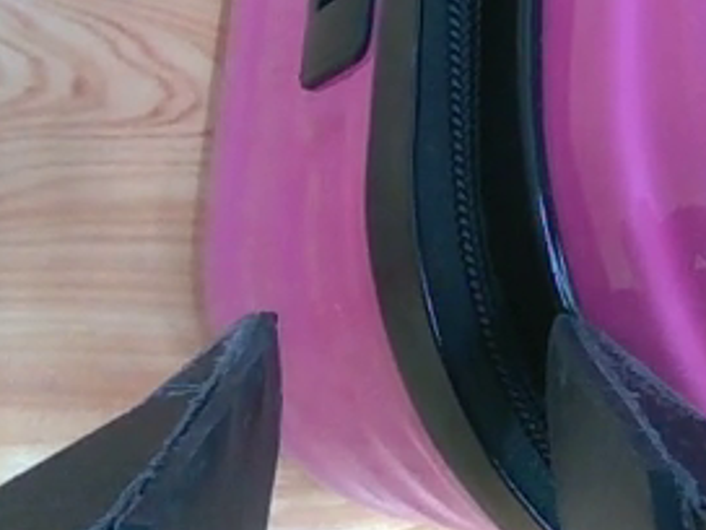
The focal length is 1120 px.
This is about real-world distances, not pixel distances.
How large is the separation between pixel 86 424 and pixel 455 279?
130 mm

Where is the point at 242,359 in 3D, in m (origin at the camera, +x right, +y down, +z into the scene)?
(-0.012, 0.010, 0.126)

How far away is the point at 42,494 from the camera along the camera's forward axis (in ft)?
0.302

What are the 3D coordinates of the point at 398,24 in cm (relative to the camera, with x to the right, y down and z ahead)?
(0.5, -2.8, 13.1)

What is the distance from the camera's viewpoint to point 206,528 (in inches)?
3.96

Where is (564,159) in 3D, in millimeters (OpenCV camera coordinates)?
(24, -12, 123)

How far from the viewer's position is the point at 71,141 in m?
0.245

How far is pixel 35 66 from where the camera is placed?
9.59 inches

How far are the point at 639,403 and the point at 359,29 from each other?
2.45 inches

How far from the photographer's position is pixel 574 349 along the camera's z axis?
13.2 centimetres

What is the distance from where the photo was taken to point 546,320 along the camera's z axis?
13.5 centimetres

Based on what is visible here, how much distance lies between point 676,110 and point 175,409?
2.29 inches

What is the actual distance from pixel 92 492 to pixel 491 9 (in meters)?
0.070

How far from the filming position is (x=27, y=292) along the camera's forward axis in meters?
0.238

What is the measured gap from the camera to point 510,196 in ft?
0.426

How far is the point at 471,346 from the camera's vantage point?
0.448ft

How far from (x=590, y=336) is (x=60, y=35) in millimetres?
157
